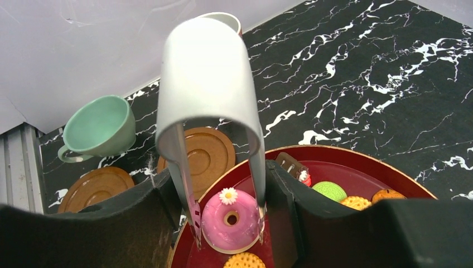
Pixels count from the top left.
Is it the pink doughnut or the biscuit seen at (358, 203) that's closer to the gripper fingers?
the pink doughnut
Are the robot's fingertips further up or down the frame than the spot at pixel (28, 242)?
up
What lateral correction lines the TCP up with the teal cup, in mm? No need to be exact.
206 mm to the left
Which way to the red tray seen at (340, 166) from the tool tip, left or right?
right
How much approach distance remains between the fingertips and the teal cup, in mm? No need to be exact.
around 154 mm
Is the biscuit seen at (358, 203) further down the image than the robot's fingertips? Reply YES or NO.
YES
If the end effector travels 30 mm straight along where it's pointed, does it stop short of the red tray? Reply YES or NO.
YES
